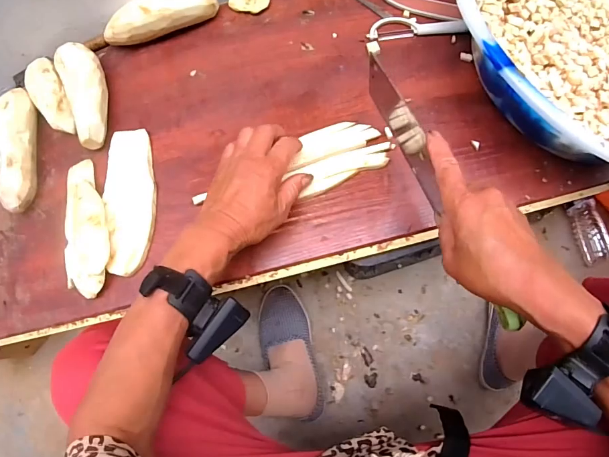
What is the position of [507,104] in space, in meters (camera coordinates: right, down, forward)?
(0.228, -0.145, 0.414)

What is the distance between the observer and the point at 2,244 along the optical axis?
494mm

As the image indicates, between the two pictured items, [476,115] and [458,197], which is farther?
[476,115]

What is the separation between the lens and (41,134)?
1.694ft

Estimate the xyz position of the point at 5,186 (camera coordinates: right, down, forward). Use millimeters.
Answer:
(-407, -63, 450)

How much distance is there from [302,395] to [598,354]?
0.443m

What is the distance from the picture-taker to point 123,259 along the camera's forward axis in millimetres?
449

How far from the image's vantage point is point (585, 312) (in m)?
0.235

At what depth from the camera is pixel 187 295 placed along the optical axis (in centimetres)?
33.2

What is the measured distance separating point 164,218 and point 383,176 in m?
0.260

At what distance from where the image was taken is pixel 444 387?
2.136 ft

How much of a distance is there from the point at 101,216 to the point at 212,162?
0.486ft

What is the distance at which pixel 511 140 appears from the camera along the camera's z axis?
17.67 inches

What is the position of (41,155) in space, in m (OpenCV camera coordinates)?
(-0.389, -0.111, 0.511)

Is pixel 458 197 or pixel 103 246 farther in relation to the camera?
pixel 103 246

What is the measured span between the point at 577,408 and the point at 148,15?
2.081 ft

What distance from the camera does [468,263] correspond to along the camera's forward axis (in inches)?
11.01

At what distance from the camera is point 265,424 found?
67.0 cm

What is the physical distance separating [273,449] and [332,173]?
0.307 metres

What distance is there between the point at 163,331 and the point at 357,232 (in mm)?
229
